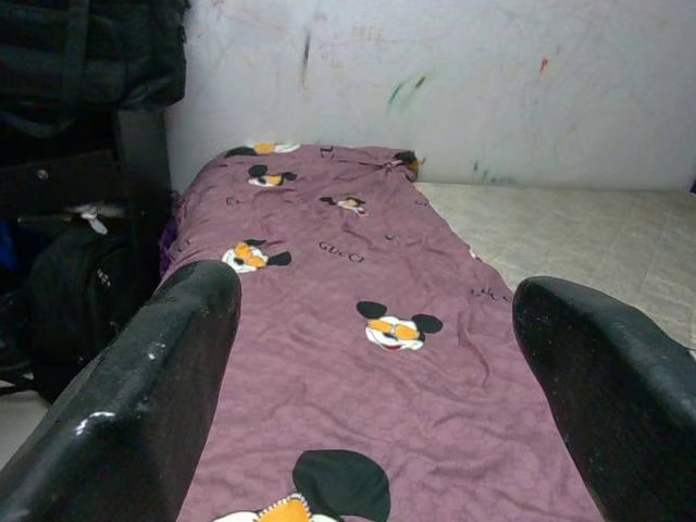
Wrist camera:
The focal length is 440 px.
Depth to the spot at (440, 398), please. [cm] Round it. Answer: 58 cm
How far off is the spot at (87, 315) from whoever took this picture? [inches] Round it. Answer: 37 in
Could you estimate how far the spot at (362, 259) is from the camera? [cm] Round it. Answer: 89 cm
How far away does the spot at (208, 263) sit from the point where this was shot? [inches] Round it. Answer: 4 in
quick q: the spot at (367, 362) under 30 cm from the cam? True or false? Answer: false
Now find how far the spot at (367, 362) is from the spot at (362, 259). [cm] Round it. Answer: 30 cm
